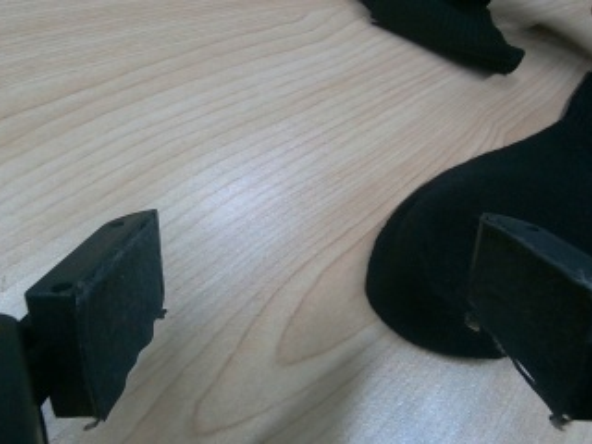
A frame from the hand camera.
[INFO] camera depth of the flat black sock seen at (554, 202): 18 centimeters
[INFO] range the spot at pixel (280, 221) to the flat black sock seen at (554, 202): 13 centimeters
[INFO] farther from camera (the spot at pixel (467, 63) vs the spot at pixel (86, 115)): The spot at pixel (467, 63)
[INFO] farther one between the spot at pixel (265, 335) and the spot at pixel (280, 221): The spot at pixel (280, 221)
